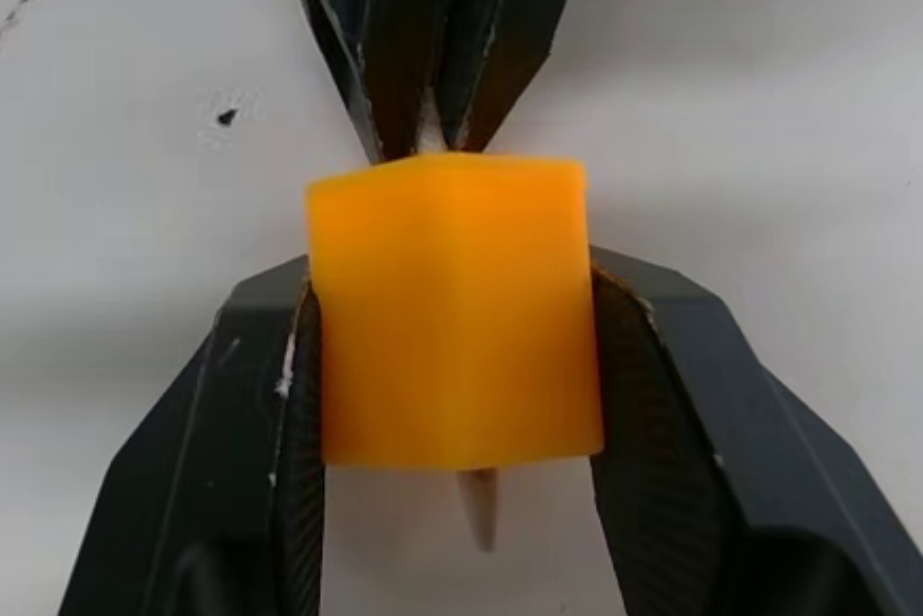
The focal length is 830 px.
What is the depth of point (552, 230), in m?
0.084
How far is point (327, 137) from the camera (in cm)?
10.9
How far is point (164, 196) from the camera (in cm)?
10.6
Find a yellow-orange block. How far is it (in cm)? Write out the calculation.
Position in the image: (448, 260)
Edges: (442, 156), (464, 467)
Size in the image = sqrt((464 - 442)**2 + (467 - 156)**2) = 312 px
True size ~ 3.0 cm
Depth = focal length * true size / size in the image = 830 * 3.0 / 312 = 8.0 cm
